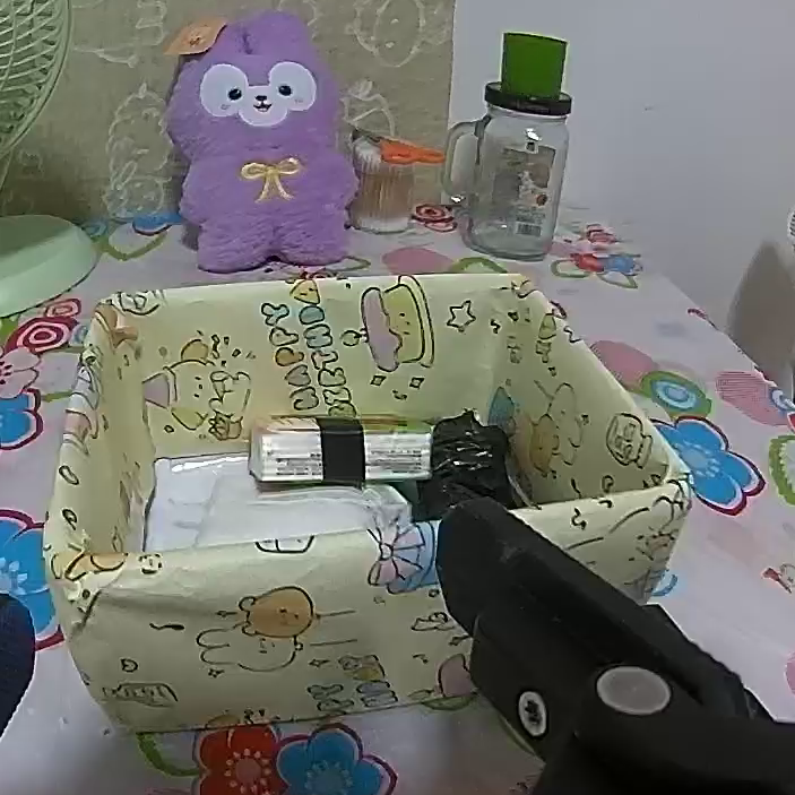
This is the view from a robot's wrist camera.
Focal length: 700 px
Is the width of the purple plush above 8 cm? Answer: yes
Please report the distance between the lens and the box. In cm, please. Answer: around 18.5 cm
What's the distance from my viewpoint to the purple plush, in cm? Answer: around 49.5 cm
